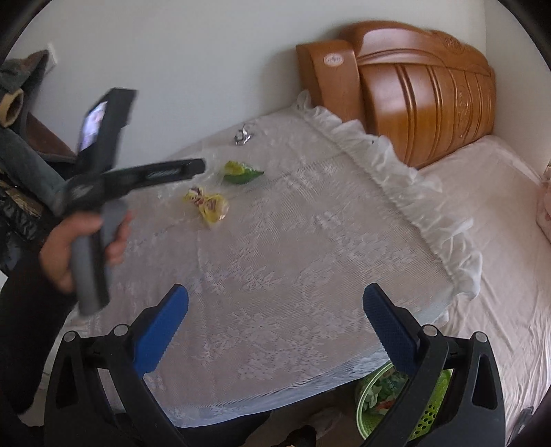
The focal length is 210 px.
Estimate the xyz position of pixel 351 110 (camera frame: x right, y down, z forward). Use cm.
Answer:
(21.1, -32.1, 49.5)

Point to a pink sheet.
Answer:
(492, 241)

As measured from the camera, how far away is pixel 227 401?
0.562 ft

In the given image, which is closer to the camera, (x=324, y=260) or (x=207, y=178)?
(x=324, y=260)

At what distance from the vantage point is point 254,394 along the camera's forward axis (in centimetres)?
17.4

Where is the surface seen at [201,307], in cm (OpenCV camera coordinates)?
(-9.5, 10.6, 25.0)

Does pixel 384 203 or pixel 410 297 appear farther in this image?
pixel 384 203

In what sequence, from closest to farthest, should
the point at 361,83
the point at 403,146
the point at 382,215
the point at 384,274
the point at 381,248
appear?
the point at 384,274 → the point at 381,248 → the point at 382,215 → the point at 361,83 → the point at 403,146

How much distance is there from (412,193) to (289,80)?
18.05 inches

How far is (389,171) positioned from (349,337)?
0.264 metres

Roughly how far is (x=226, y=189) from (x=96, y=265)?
26.8 centimetres

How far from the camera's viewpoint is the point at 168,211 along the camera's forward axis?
382 mm

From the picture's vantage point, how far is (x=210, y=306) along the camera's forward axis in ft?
0.817

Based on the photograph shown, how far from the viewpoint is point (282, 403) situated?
0.196 metres

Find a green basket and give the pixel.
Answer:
(435,402)

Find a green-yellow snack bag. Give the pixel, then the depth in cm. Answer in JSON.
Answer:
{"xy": [241, 174], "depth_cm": 34.7}

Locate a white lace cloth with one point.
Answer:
(293, 261)

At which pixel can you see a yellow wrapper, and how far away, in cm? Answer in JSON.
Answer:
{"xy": [208, 205], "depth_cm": 31.3}

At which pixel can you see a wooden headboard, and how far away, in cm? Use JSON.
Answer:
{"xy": [420, 89], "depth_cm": 47.3}

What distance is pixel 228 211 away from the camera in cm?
34.3

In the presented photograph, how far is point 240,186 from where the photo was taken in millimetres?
373

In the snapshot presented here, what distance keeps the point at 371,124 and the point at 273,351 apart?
1.984ft

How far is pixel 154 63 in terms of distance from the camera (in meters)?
0.340
